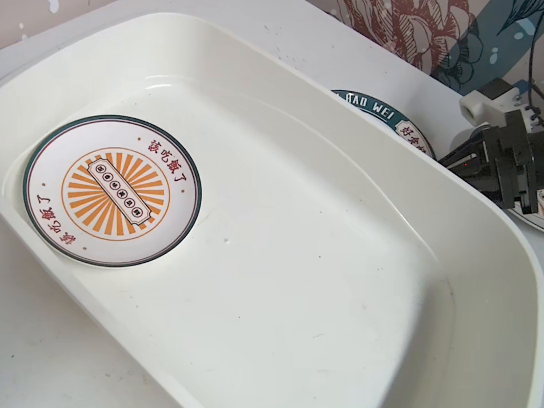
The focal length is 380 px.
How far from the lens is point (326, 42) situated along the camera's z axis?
69.0 cm

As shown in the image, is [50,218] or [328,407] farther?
[328,407]

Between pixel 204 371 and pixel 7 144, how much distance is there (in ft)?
0.879

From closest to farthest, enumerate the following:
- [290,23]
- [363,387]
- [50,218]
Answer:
[50,218] → [363,387] → [290,23]

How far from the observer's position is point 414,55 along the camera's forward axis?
2.591 feet

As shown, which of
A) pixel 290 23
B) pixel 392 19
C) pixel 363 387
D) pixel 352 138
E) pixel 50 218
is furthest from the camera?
pixel 392 19

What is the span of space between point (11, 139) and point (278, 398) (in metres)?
0.328

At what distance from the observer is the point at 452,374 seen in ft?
1.287

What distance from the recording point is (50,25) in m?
0.503

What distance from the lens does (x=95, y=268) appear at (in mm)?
323

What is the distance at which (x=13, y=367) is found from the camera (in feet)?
0.857

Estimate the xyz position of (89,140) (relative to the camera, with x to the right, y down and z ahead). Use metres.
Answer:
(-0.195, -0.065, 0.383)

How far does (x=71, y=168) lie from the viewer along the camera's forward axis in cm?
35.8

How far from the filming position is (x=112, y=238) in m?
0.343

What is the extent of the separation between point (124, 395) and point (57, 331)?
7.5cm

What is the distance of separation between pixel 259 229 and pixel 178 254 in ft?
0.311

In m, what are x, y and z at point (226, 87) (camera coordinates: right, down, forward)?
(-0.059, -0.134, 0.479)

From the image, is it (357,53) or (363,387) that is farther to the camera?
(357,53)

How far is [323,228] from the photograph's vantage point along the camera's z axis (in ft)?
1.494

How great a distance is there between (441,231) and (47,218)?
0.385m

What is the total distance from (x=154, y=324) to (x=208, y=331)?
0.049 meters

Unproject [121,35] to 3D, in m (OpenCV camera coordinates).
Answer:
(-0.166, -0.177, 0.404)

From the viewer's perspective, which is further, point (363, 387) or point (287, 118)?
point (287, 118)
